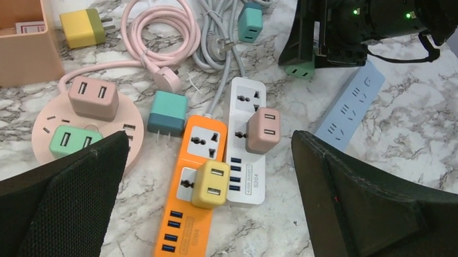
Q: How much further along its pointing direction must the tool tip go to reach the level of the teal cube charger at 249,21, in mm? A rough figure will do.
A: 274 mm or so.
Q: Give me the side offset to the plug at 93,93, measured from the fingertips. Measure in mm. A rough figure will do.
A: Maybe 115 mm left.
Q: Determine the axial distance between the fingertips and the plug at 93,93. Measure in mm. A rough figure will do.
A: Estimated 98 mm.
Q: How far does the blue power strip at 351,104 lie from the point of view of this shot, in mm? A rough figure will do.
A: Depth: 420 mm.
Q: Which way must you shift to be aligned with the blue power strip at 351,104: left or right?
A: Right.
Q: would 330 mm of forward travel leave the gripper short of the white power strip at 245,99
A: nope
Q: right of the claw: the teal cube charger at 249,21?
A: yep
